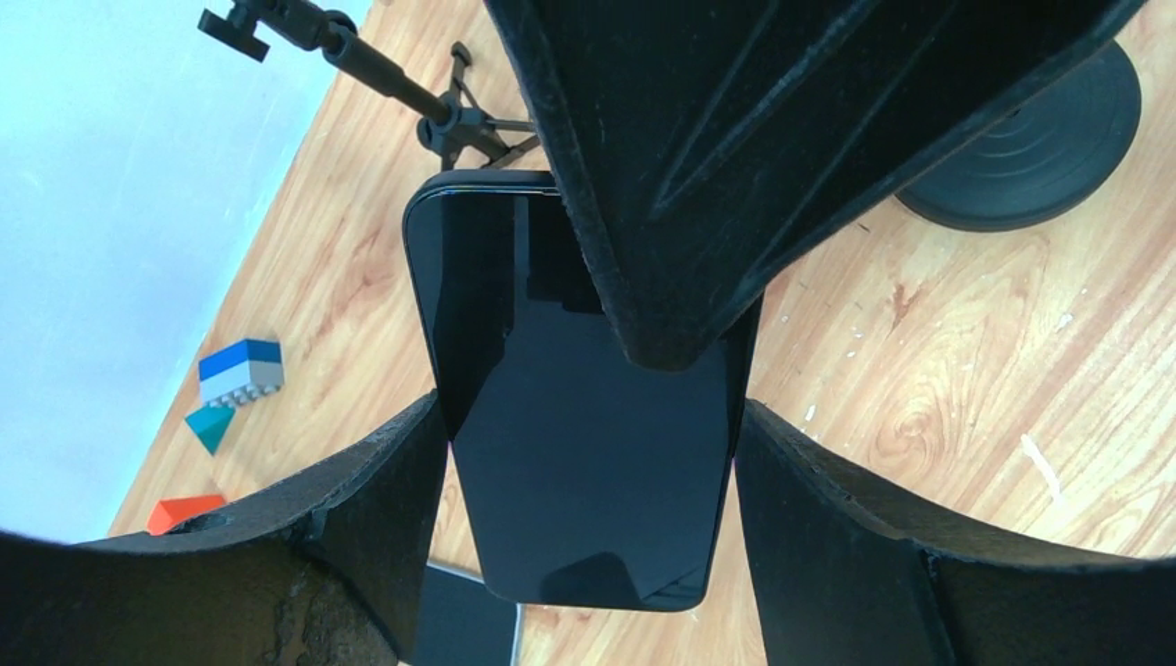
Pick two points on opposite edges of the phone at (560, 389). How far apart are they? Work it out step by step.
True size ≈ 6.8 cm
Edges: (437, 382), (742, 400)
Size in pixels = √((742 - 437)² + (400 - 382)²) = 306 px
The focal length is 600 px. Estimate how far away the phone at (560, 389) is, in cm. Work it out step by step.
Distance = focal length × true size / size in pixels = 600 × 6.8 / 306 = 13.3 cm
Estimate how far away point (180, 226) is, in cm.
51.4
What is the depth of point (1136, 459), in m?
0.266
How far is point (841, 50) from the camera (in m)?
0.064
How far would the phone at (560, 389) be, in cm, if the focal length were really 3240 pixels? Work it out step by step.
Distance = focal length × true size / size in pixels = 3240 × 6.8 / 306 = 72.0 cm
